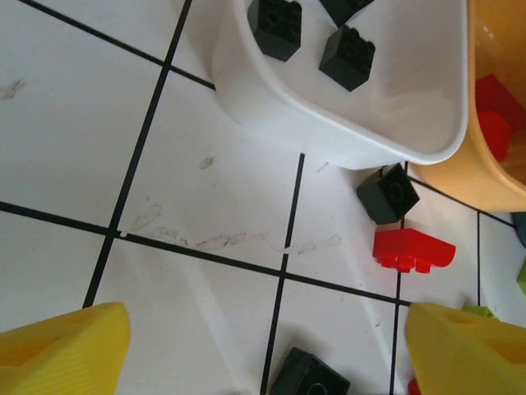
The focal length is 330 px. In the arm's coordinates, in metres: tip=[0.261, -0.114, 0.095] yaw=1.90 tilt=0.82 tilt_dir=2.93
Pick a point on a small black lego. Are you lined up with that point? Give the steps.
Small black lego: at (274, 20)
Spot straight below the gripper: (183, 297)
Error right in the image ≈ 0.042 m
Error up in the image ≈ 0.167 m
Image right, in the arm's axes = (cos(yaw), sin(yaw)) = (cos(1.90), sin(1.90)) = (-0.323, 0.946)
Image up, in the arm's axes = (-sin(yaw), cos(yaw)) = (-0.946, -0.323)
Move = error right × image right + error up × image up = 0.042 × (-0.323, 0.946) + 0.167 × (-0.946, -0.323) = (-0.172, -0.014) m
Target = tip + move = (0.261, -0.114) + (-0.172, -0.014) = (0.089, -0.128) m
Length of the move = √((-0.172)² + (-0.014)²) = 0.173 m
Lined up (within 0.02 m)? 0.173 ≥ 0.02, so no
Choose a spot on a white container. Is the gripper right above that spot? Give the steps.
White container: at (408, 114)
Spot straight below the gripper: (183, 297)
Error right in the image ≈ 0.153 m
Error up in the image ≈ 0.126 m
Image right, in the arm's axes = (cos(yaw), sin(yaw)) = (cos(1.90), sin(1.90)) = (-0.323, 0.946)
Image up, in the arm's axes = (-sin(yaw), cos(yaw)) = (-0.946, -0.323)
Move = error right × image right + error up × image up = 0.153 × (-0.323, 0.946) + 0.126 × (-0.946, -0.323) = (-0.169, 0.104) m
Target = tip + move = (0.261, -0.114) + (-0.169, 0.104) = (0.092, -0.010) m
Length of the move = √((-0.169)² + 0.104²) = 0.198 m
Lined up (within 0.02 m)? 0.198 ≥ 0.02, so no
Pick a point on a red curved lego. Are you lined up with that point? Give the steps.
Red curved lego: at (403, 250)
Spot straight below the gripper: (183, 297)
Error right in the image ≈ 0.137 m
Error up in the image ≈ 0.026 m
Image right, in the arm's axes = (cos(yaw), sin(yaw)) = (cos(1.90), sin(1.90)) = (-0.323, 0.946)
Image up, in the arm's axes = (-sin(yaw), cos(yaw)) = (-0.946, -0.323)
Move = error right × image right + error up × image up = 0.137 × (-0.323, 0.946) + 0.026 × (-0.946, -0.323) = (-0.069, 0.121) m
Target = tip + move = (0.261, -0.114) + (-0.069, 0.121) = (0.192, 0.007) m
Length of the move = √((-0.069)² + 0.121²) = 0.139 m
Lined up (within 0.02 m)? 0.139 ≥ 0.02, so no
